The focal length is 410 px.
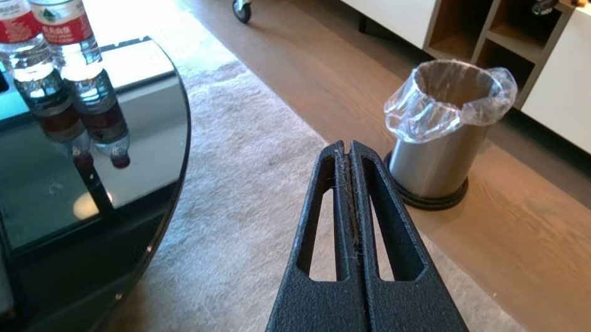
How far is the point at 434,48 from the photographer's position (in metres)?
1.339

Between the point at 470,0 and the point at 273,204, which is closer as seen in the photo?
the point at 273,204

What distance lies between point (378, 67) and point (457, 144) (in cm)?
67.5

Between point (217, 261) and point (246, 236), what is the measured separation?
0.291ft

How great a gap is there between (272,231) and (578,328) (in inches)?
26.88

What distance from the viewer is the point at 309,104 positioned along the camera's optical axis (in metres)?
1.322

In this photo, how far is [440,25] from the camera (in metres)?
1.309

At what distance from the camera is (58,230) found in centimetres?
42.1

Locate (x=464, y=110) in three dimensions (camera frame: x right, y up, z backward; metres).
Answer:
(0.330, 0.106, -0.795)

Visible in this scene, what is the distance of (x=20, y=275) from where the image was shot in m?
0.381

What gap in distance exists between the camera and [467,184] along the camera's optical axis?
42.27 inches

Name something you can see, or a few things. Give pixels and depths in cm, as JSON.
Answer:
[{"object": "trash bin", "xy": [443, 133], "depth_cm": 77.3}]

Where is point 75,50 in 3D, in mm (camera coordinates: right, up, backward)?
(-302, 158, -580)

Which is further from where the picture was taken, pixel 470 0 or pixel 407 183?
pixel 470 0

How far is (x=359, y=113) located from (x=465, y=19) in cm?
47.8

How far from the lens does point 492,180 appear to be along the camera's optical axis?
1.102 metres

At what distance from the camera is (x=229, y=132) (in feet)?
3.948

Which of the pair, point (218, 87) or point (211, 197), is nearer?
point (211, 197)
